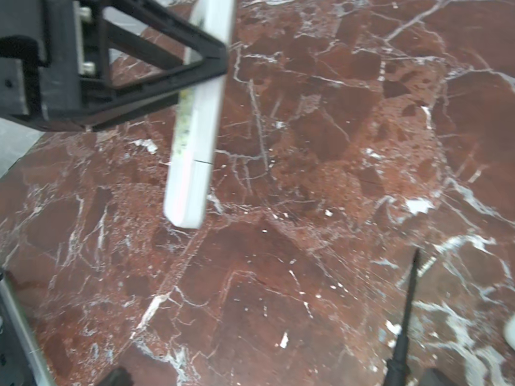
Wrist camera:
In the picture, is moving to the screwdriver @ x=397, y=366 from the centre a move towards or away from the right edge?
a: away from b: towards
b
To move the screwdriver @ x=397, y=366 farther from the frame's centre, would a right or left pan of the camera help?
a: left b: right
a
